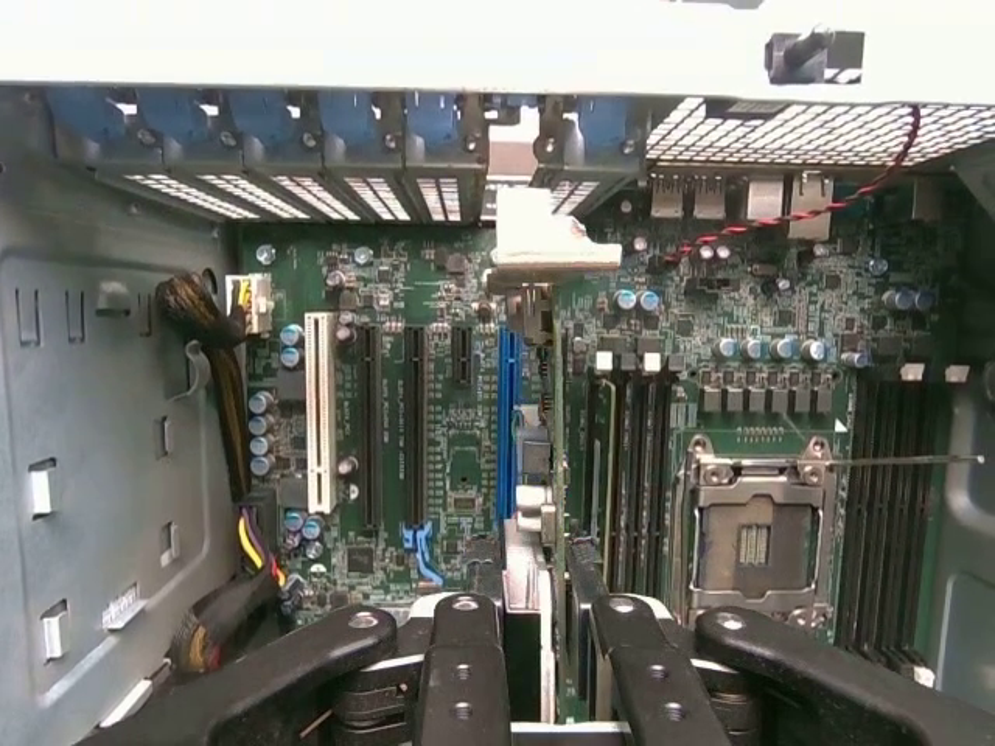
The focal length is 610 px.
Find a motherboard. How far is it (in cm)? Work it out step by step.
Position in the image: (709, 376)
Edge pixels: (252, 418), (939, 418)
Span in pixels = 939 − 252 = 687 px
True span ≈ 31.2 cm
Distance = focal length × true span ÷ span in pixels = 610 × 31.2 ÷ 687 = 27.7 cm
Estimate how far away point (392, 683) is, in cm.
9.7
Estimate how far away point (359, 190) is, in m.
0.186
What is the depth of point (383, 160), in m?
0.156
